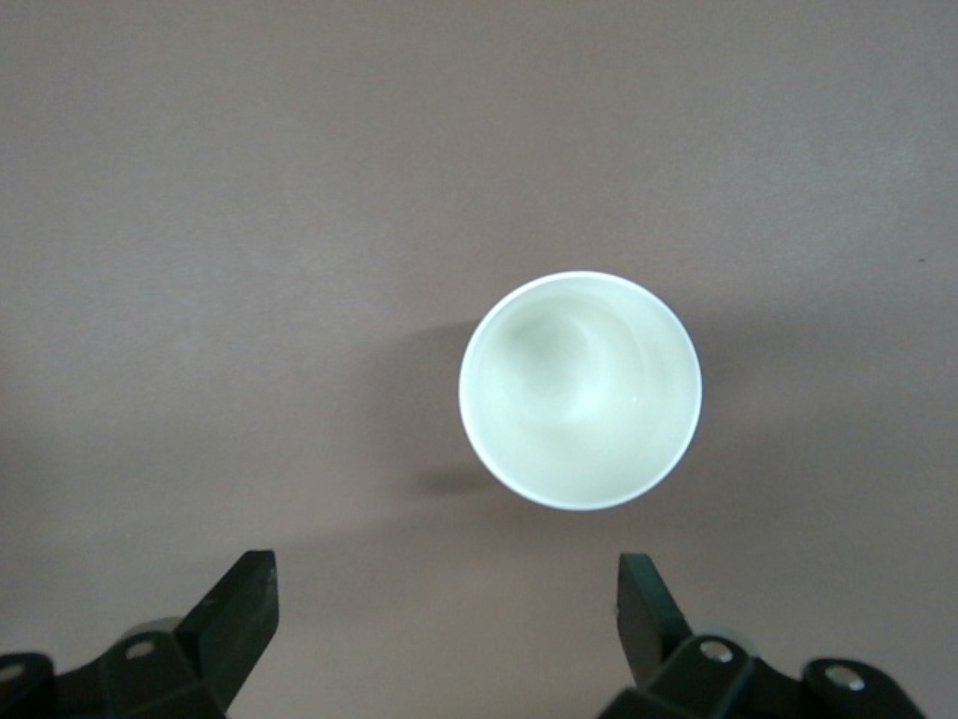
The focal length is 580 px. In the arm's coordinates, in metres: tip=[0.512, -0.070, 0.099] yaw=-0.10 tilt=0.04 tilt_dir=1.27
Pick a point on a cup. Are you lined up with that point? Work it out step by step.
Cup: pixel (580, 375)
Spot straight below the gripper: (460, 488)
Offset right in the picture ~ 0.056 m
Offset up in the picture ~ 0.052 m
Picture right, in the arm's axes = (cos(yaw), sin(yaw)) = (cos(-0.10), sin(-0.10)) = (0.995, -0.100)
Picture up, in the arm's axes = (-sin(yaw), cos(yaw)) = (0.100, 0.995)
Move = offset right * picture right + offset up * picture up = 0.056 * (0.995, -0.100) + 0.052 * (0.100, 0.995) = (0.061, 0.046) m
Goal = tip + move = (0.512, -0.070) + (0.061, 0.046) = (0.573, -0.024) m
Distance to move = sqrt(0.061**2 + 0.046**2) = 0.076 m
Lined up (within 0.02 m)? 0.076 >= 0.02, so no
